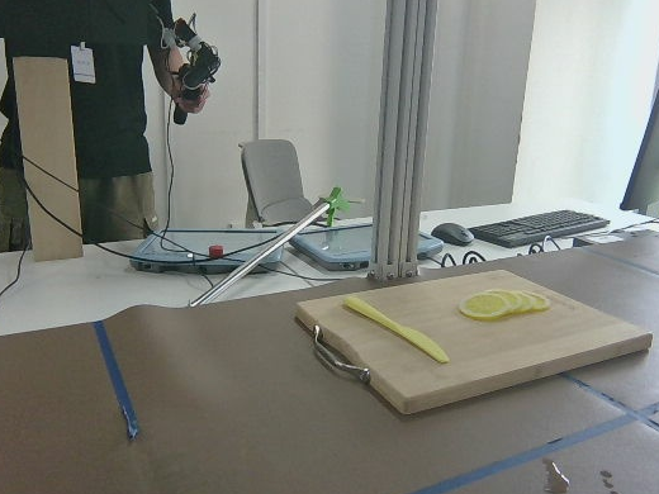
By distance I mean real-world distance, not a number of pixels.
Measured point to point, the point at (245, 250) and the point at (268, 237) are eleven centimetres apart.
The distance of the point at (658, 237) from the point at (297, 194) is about one hundred fifty centimetres.
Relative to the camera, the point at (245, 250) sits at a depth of one hundred eighteen centimetres.
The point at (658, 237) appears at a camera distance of one hundred eleven centimetres.
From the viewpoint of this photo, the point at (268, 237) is one hundred twenty-eight centimetres away.
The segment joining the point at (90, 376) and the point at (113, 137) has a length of one hundred twelve centimetres.
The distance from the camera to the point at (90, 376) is fifty-six centimetres.
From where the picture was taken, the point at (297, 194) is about two hundred thirty-nine centimetres away.
